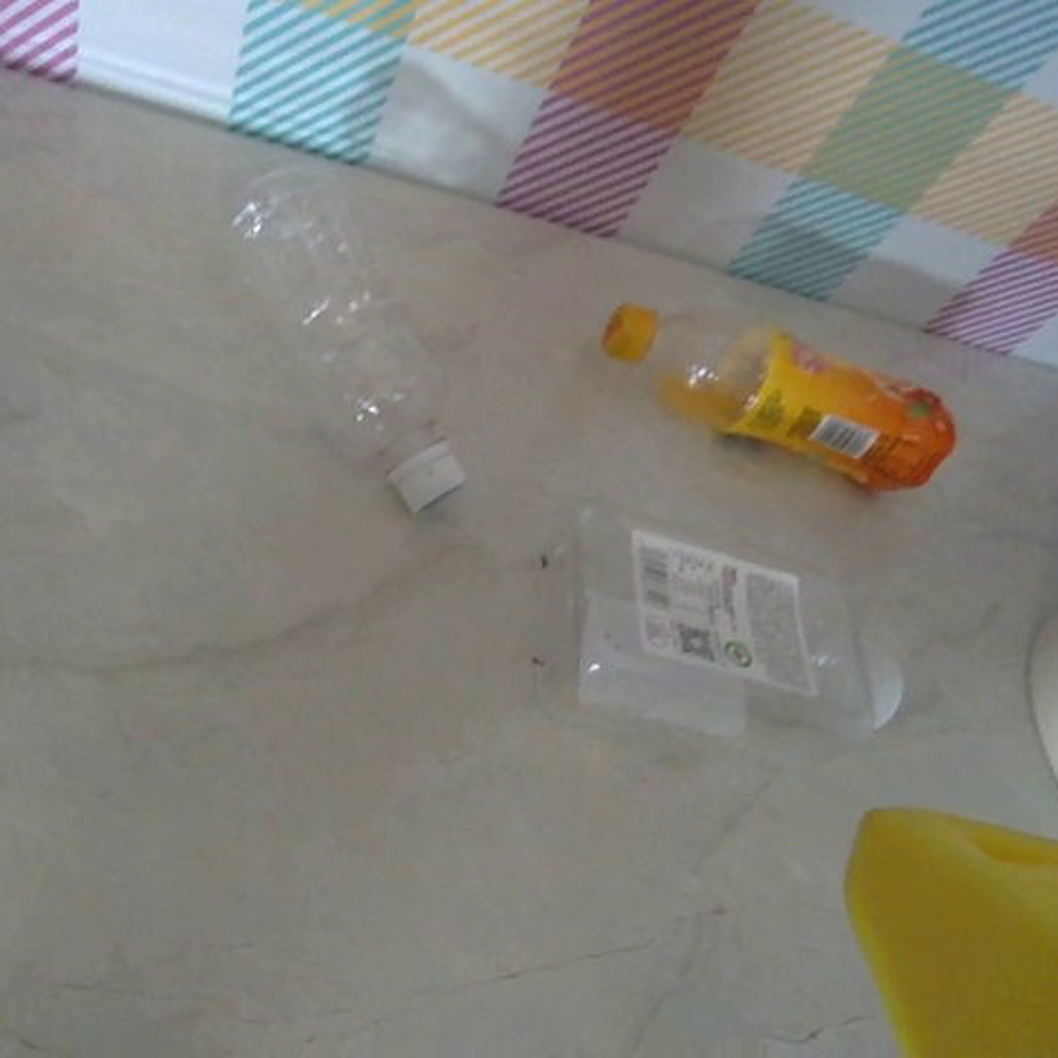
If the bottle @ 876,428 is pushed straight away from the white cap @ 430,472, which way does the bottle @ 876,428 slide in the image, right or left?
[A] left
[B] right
B
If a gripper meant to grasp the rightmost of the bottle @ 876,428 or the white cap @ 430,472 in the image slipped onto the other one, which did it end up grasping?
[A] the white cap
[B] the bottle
A
